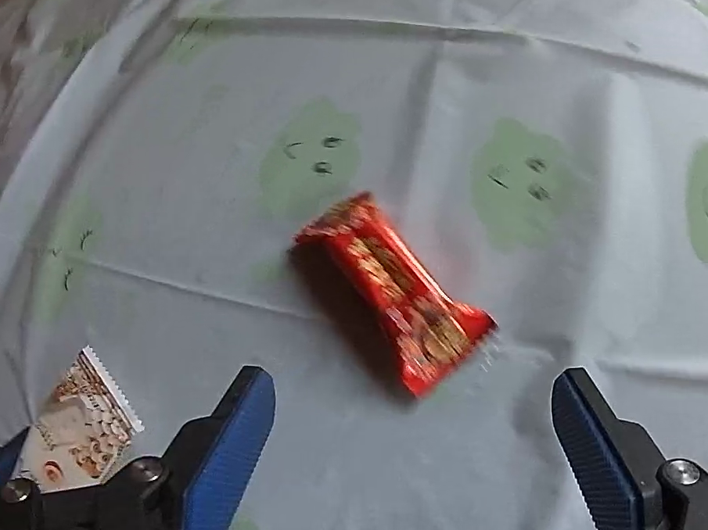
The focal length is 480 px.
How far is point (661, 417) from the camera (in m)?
0.15
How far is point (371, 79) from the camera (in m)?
0.23
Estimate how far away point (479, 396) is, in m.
0.16
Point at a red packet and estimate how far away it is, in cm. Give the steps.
Pixel: (395, 293)
Edge pixels: (315, 220), (458, 364)
Apparent size = √((458 − 315)² + (364 − 220)²) = 203 px
Real size ≈ 7.5 cm
Depth = focal length × real size ÷ apparent size = 480 × 7.5 ÷ 203 = 17.7 cm
